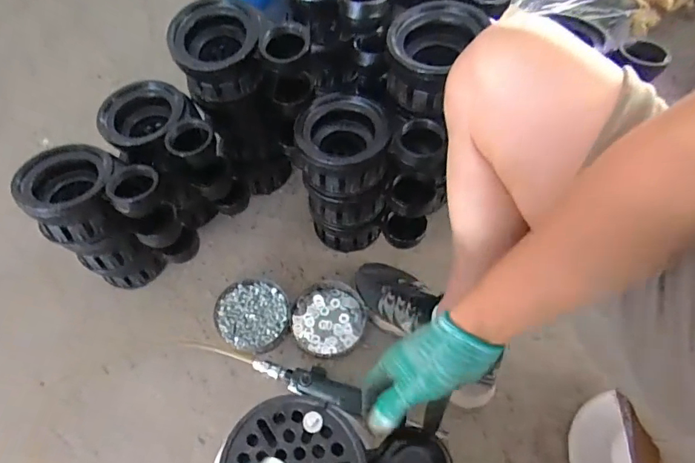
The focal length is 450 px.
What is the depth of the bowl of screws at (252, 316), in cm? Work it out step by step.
Opposite edges: (213, 316), (290, 316)
Real size ≈ 14.0 cm
Apparent size = 290 − 213 = 77 px
Depth = focal length × real size ÷ apparent size = 450 × 14.0 ÷ 77 = 81.8 cm
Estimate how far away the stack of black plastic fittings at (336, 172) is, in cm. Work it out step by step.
Opposite edges: (347, 93), (336, 250)
Real size ≈ 28.2 cm
Apparent size = √((347 − 336)² + (250 − 93)²) = 157 px
Depth = focal length × real size ÷ apparent size = 450 × 28.2 ÷ 157 = 80.8 cm
